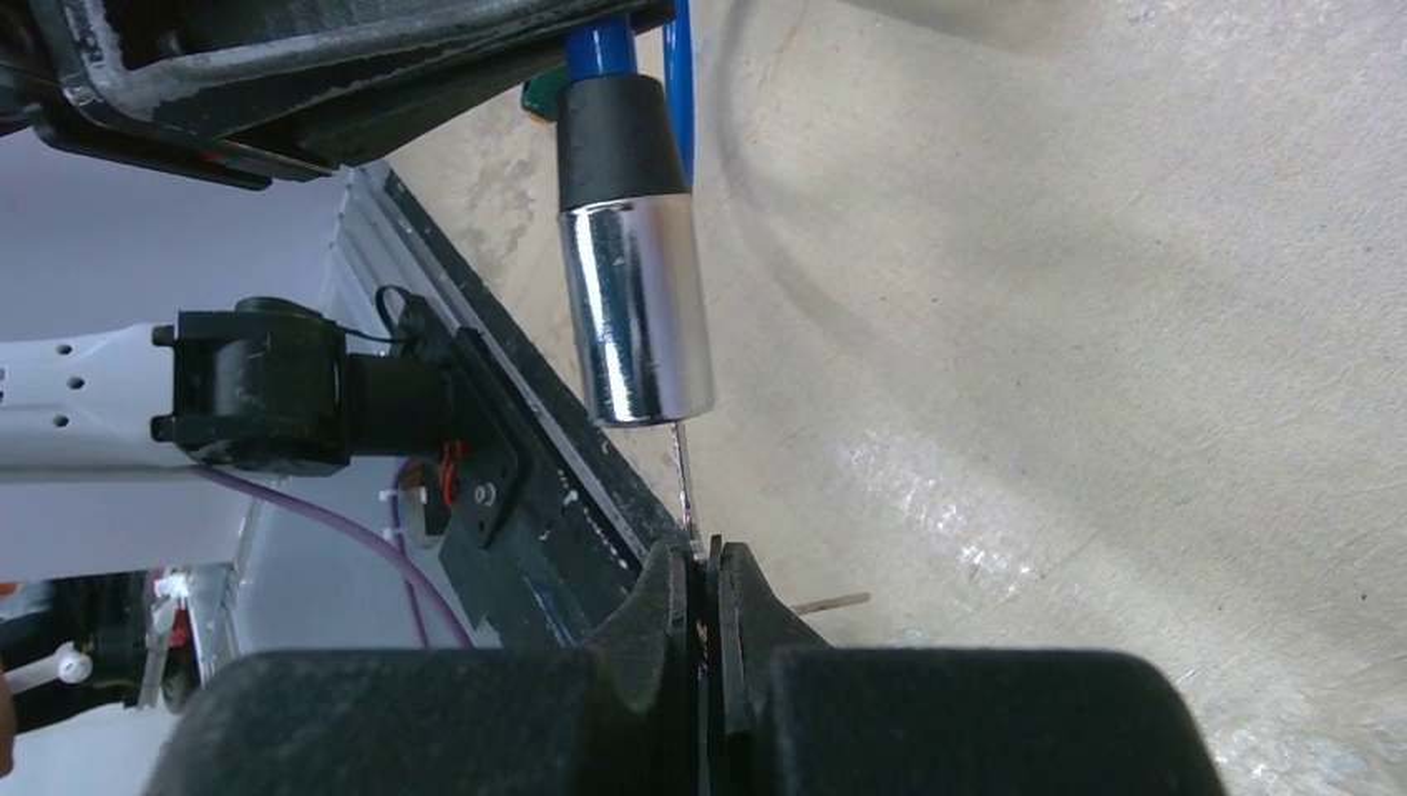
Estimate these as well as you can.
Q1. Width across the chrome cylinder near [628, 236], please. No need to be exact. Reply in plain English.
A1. A grasp on the chrome cylinder near [628, 236] requires a jaw opening of about 2 cm.

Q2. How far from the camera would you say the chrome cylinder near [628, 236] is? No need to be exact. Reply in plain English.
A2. The chrome cylinder near [628, 236] is at a depth of 12 cm.

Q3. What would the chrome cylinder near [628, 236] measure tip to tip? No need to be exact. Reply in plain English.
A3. The span of the chrome cylinder near [628, 236] along its longest direction is 4 cm.

